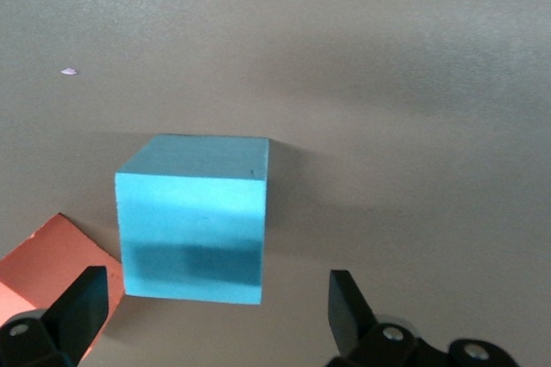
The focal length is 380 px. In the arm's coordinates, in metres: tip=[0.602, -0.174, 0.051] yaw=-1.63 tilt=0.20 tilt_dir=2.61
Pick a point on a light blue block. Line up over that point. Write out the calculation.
Light blue block: pixel (191, 191)
Spot straight below the gripper: (218, 288)
Offset right in the image: about -0.010 m
Offset up in the image: about 0.046 m
Image right, in the arm's axes = (cos(yaw), sin(yaw)) = (cos(-1.63), sin(-1.63)) = (-0.059, -0.998)
Image up, in the arm's axes = (-sin(yaw), cos(yaw)) = (0.998, -0.059)
Move = offset right * image right + offset up * image up = -0.010 * (-0.059, -0.998) + 0.046 * (0.998, -0.059) = (0.046, 0.007) m
New position = tip + move = (0.602, -0.174) + (0.046, 0.007) = (0.648, -0.167) m
Length of the move = sqrt(0.046^2 + 0.007^2) = 0.047 m
Lined up before the move (within 0.02 m)? 0.047 >= 0.02, so no
